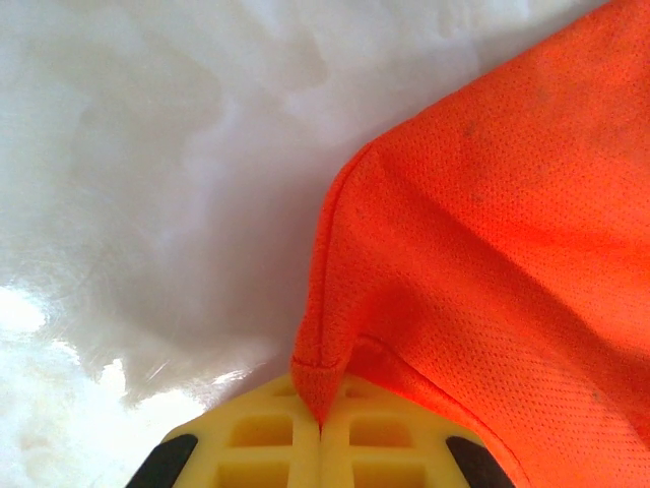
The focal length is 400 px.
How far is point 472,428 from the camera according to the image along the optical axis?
0.100m

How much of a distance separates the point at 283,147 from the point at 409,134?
1.18 inches

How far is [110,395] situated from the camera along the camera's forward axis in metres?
0.098

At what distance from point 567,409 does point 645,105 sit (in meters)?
0.083

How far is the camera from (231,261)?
3.84 inches

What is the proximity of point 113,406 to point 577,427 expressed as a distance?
0.401 ft

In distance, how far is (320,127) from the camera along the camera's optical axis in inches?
3.76

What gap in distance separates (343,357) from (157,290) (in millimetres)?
47

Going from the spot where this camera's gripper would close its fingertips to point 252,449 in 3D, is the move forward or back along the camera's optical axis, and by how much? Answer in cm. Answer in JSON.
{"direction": "back", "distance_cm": 3.4}

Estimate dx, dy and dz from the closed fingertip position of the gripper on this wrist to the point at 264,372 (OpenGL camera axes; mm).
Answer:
(-15, 1, -12)

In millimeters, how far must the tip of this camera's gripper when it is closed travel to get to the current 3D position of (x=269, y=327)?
21

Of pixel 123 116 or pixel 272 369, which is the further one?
pixel 272 369

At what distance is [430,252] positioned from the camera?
0.316ft

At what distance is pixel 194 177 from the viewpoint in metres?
0.091

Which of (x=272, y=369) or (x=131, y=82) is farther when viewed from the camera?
(x=272, y=369)

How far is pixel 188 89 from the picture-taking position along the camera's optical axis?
0.087 metres

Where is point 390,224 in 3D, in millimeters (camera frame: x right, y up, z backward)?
(17, 5, -93)

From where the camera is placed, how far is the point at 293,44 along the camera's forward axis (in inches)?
3.55

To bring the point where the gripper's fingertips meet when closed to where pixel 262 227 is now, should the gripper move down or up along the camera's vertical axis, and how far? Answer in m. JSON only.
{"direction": "up", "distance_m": 0.039}

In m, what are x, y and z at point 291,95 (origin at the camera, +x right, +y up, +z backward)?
(-0.006, 0.035, -0.092)

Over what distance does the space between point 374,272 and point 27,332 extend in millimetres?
80

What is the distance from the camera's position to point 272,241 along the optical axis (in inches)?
3.89

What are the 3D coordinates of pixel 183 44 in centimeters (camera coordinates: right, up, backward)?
(-2.9, 4.4, -8.5)

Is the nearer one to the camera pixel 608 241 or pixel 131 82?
pixel 131 82

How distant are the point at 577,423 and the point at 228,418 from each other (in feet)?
0.314
